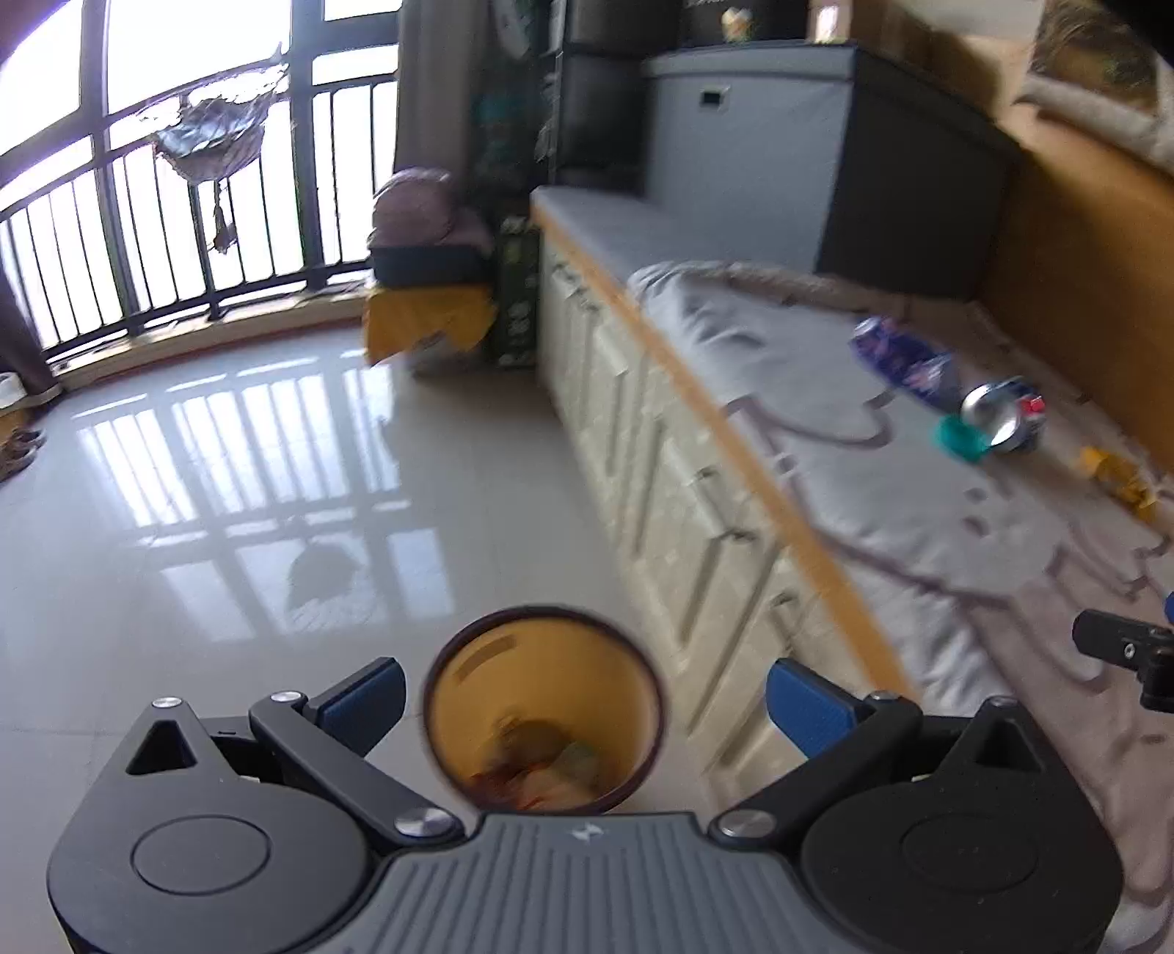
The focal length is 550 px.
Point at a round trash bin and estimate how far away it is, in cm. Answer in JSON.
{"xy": [527, 674], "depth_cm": 67.6}
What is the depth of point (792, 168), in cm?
58.0
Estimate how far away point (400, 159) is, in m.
1.365
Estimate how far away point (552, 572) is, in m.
1.002
